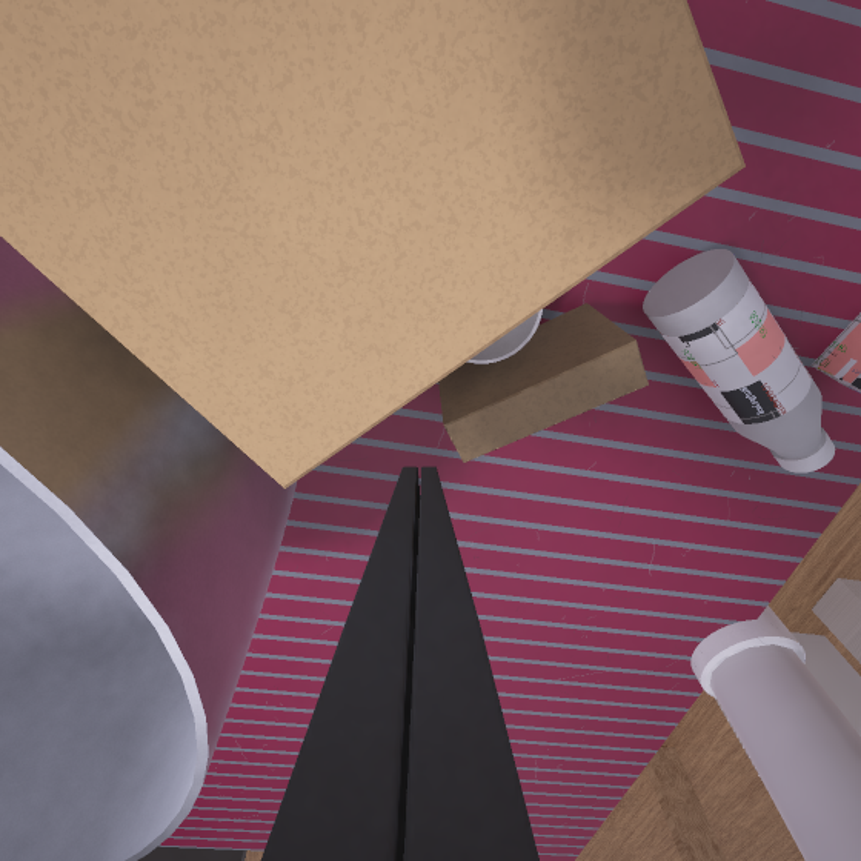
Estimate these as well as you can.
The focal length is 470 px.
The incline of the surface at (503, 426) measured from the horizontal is 0°.
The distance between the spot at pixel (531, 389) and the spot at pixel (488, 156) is 0.167 metres.
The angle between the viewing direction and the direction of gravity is 29°.
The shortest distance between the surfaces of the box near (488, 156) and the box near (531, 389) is 0.069 metres.
